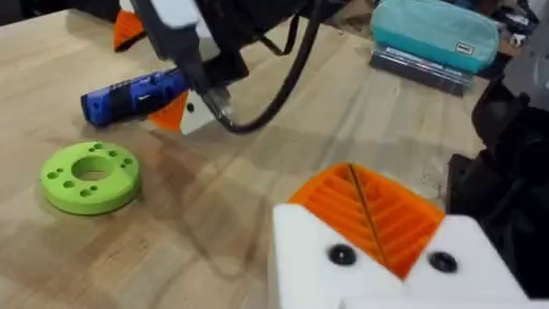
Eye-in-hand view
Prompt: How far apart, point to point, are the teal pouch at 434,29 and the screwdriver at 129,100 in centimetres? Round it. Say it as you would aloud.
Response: fifty-nine centimetres

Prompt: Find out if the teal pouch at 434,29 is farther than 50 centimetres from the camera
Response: yes

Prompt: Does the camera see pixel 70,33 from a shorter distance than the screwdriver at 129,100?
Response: no

